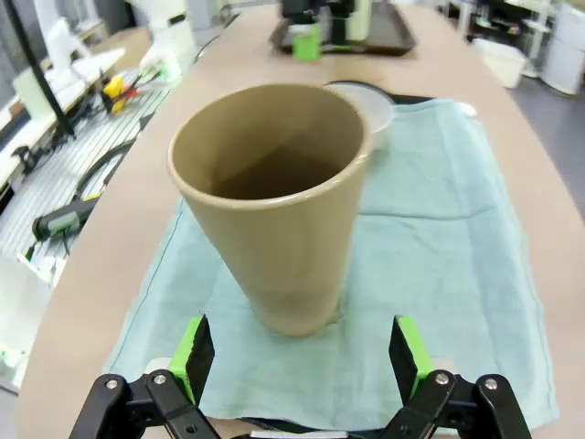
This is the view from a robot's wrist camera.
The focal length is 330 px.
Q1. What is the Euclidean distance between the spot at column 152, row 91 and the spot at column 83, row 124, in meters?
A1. I get 0.227 m.

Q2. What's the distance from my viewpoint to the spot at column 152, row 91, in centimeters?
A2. Estimated at 85.1 cm.

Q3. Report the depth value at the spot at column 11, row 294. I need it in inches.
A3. Around 13.5 in.

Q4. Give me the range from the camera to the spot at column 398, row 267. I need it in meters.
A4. The spot at column 398, row 267 sits about 0.269 m away.

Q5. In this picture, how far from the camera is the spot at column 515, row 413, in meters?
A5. I'd say 0.067 m.

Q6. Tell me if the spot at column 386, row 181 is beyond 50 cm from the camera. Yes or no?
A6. no

